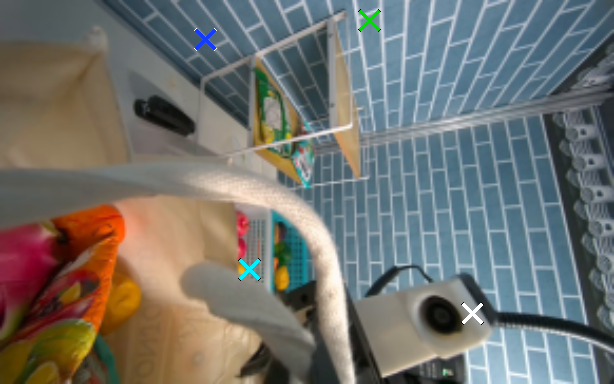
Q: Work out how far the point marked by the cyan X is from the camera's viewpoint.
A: ~55.5 centimeters
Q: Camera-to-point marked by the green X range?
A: ~40.1 centimeters
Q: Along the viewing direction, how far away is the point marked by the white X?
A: ~11.0 centimeters
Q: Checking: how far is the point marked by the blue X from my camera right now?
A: ~43.7 centimeters
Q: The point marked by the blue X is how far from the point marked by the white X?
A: ~56.9 centimeters
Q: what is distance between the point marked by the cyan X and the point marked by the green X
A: ~56.3 centimeters
